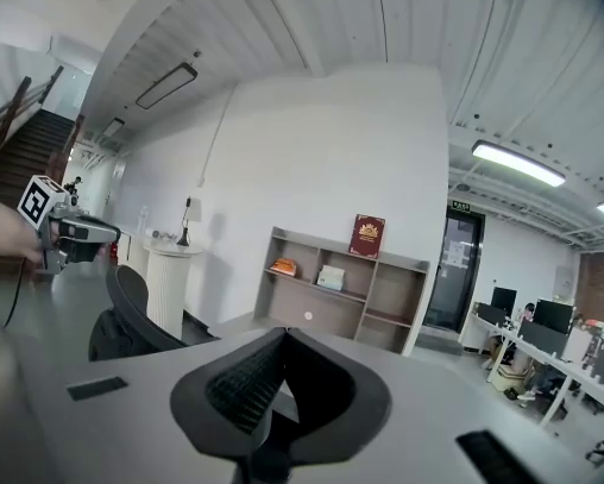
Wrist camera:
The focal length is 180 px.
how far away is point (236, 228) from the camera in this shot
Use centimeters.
135
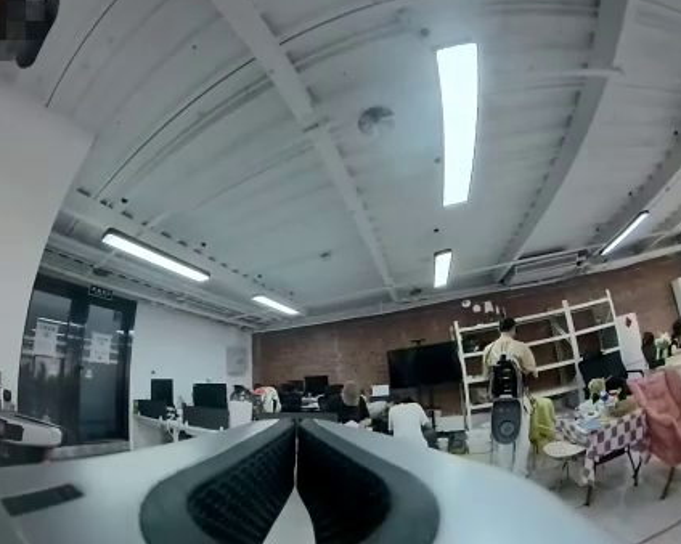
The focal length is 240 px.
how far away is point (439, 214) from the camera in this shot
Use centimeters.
264
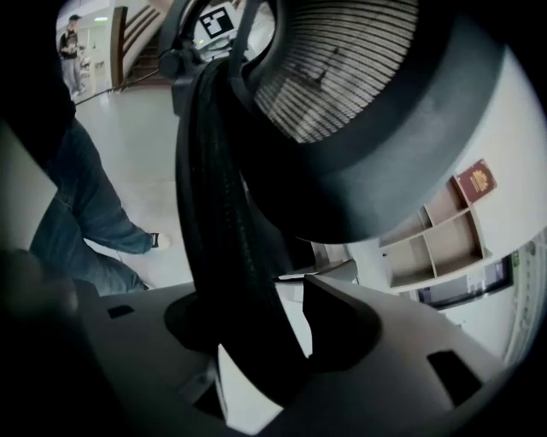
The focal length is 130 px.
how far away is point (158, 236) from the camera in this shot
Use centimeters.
76
